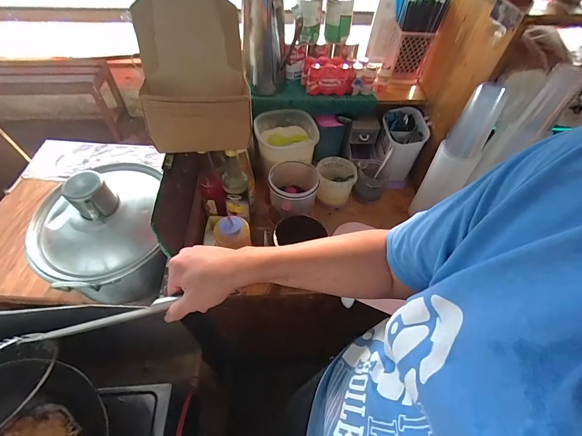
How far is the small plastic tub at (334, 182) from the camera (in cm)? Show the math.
Edge pixels: (336, 156), (336, 207)
Actual span ≈ 14.6 cm
Span in the image = 207 - 156 = 51 px
Focal length ≈ 300 px
Depth = focal length · actual span / span in the image = 300 · 14.6 / 51 = 85.9 cm
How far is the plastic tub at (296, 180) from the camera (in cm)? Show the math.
Edge pixels: (293, 161), (293, 215)
Actual span ≈ 13.8 cm
Span in the image = 215 - 161 = 54 px
Depth = focal length · actual span / span in the image = 300 · 13.8 / 54 = 76.7 cm
